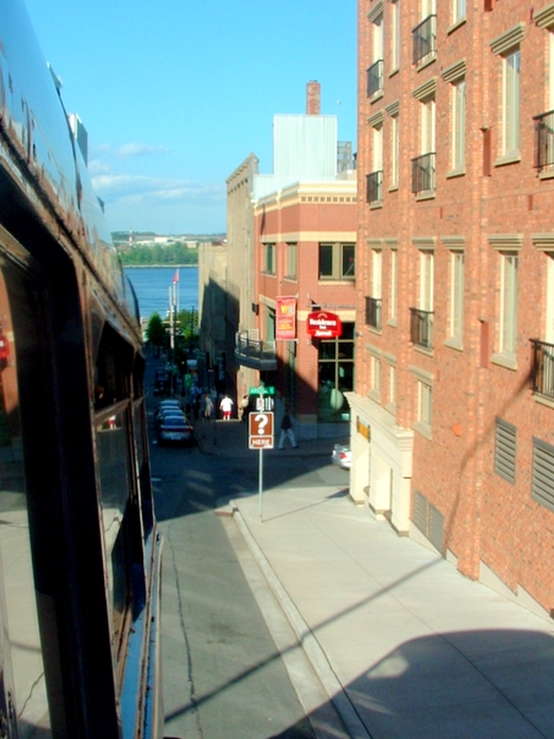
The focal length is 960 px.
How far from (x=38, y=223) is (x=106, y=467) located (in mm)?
1429

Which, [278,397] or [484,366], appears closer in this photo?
[484,366]

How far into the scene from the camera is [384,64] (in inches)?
924

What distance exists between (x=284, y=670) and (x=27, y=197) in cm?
1157

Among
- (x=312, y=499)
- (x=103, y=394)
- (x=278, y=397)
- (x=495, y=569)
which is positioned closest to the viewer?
(x=103, y=394)

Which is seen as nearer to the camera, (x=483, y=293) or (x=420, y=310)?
(x=483, y=293)

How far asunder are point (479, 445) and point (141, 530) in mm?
12564

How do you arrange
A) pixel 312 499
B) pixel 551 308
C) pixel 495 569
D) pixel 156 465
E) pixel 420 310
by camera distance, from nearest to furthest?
pixel 551 308 → pixel 495 569 → pixel 420 310 → pixel 312 499 → pixel 156 465

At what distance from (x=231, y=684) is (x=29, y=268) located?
10580 millimetres

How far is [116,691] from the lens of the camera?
260 cm

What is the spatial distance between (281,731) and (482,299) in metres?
8.43

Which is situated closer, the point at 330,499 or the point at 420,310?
the point at 420,310

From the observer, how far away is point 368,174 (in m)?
25.4

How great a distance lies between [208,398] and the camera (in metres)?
46.8

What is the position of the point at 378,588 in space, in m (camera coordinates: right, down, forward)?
(1.80, 3.87, 17.09)

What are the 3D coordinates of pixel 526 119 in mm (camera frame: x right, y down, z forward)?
(3763, -3759, 14466)

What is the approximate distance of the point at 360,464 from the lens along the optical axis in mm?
26330

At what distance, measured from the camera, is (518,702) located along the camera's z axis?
11.3 m

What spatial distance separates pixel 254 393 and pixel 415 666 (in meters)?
25.9

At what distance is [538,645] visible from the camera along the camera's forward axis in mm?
13326

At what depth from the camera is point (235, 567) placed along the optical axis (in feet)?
60.8

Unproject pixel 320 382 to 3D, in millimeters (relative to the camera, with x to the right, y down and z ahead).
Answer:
(1717, 526, 37982)

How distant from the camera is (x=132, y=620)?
420 cm
